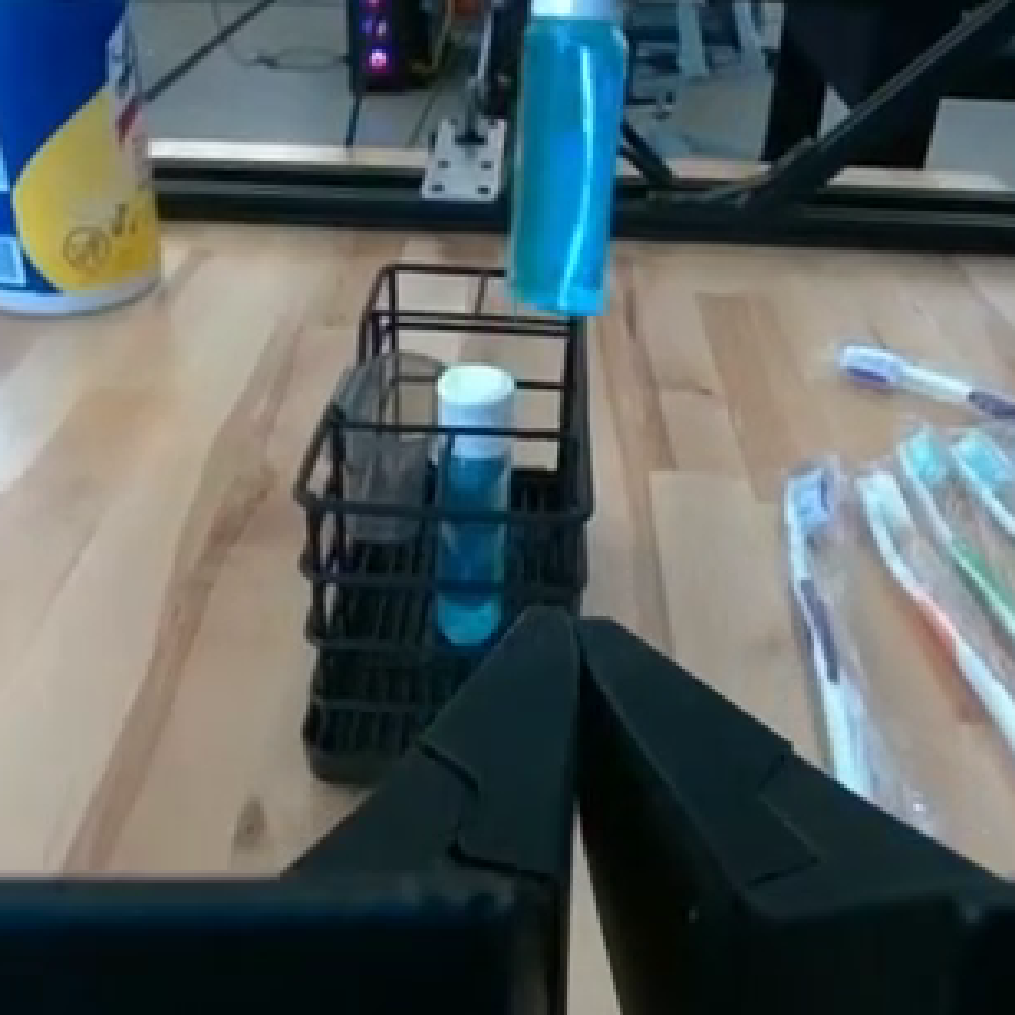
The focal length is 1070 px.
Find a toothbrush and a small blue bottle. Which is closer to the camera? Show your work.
Toothbrush: at (871, 364), depth ~ 53.7 cm
Small blue bottle: at (571, 110), depth ~ 25.4 cm
Compare the depths: 25.4 < 53.7
Closer: small blue bottle
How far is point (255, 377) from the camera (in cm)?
52.7
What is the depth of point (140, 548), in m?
0.411
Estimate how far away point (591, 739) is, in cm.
9.0
